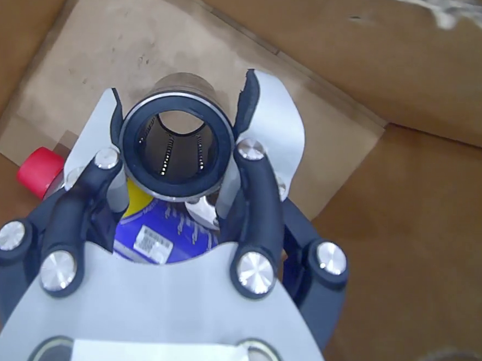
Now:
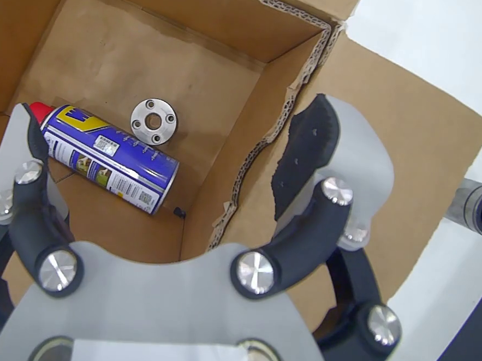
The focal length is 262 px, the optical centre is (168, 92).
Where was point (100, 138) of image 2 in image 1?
[143, 231]
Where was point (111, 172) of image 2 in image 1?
hidden
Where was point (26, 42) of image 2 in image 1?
[23, 46]
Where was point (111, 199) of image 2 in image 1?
hidden
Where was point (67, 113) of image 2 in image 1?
hidden
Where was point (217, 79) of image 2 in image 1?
[314, 137]
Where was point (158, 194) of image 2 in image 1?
hidden
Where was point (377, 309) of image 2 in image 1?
on the gripper
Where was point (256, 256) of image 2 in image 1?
on the gripper
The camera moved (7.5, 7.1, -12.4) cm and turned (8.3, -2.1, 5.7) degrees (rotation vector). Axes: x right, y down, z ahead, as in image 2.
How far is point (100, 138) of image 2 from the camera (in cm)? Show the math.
Match in image 1: (143, 231)
Lens distortion: small
Without the rotation = (143, 231) rotated by (-8.3, 2.1, -5.7) degrees = (168, 285)
Parallax in y = 285 - 138 = 147 px
Pixels from centre = 285 - 92 = 193 px
Depth = (focal length · move down - pixels from centre · move ahead) / parallax = (262 · 7.1 - 193 · (-12.4)) / 147 = (1860.2 - (-2393.2)) / 147 = 4253.4 / 147 = 28.9 cm
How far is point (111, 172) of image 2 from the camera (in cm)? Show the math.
Match in image 1: hidden, so can't triangulate
Depth by eye ≈ 27.5 cm
